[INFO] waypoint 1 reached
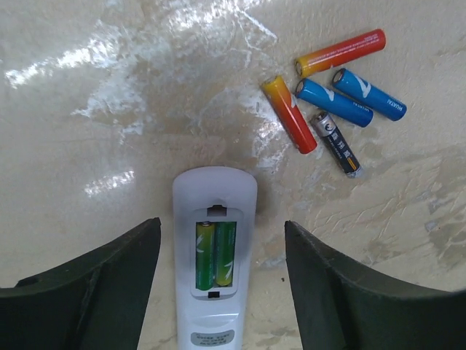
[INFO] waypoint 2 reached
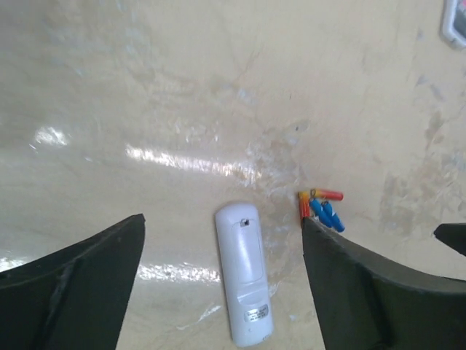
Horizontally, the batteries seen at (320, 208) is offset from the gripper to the right.
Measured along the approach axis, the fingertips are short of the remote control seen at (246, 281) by 2.9 centimetres.
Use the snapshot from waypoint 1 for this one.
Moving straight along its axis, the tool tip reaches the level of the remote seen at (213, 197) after 0.8 centimetres.
